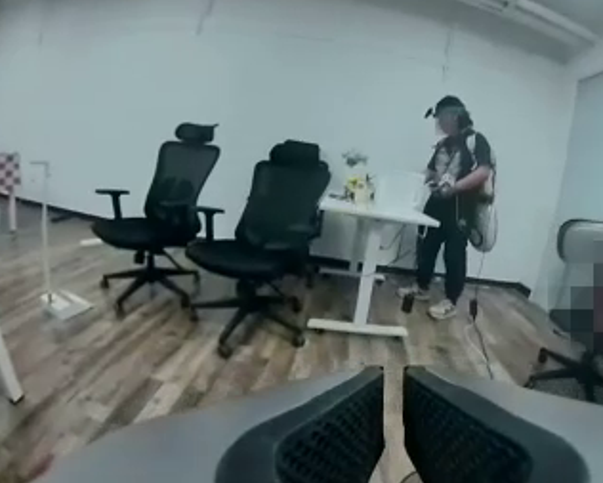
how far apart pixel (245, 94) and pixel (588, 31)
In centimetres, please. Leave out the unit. 326.3
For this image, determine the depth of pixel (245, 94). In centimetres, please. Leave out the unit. 261.0
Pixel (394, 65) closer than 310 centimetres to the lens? Yes.
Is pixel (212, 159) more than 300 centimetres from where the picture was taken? No.
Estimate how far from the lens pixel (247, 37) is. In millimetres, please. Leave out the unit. 2495
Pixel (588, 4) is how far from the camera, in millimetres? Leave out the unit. 1364
